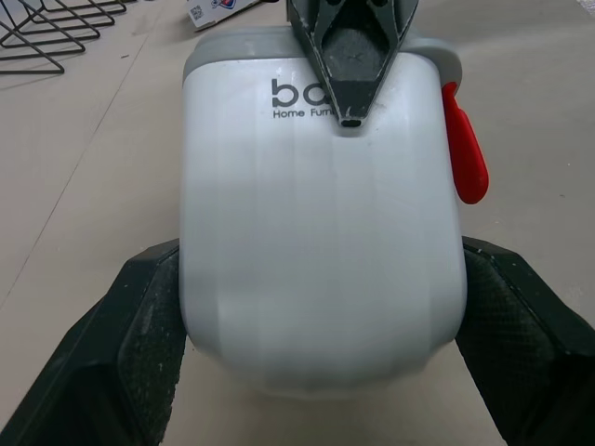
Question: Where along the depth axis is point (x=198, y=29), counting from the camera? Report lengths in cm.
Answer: 34.9 centimetres

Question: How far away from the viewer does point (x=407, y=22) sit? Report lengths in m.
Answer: 0.084 metres

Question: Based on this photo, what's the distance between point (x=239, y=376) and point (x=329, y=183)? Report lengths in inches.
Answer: 1.7 inches

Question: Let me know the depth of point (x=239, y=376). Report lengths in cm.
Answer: 7.4 centimetres

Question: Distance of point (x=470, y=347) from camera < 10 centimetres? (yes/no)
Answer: yes

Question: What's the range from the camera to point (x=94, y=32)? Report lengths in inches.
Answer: 16.7 inches

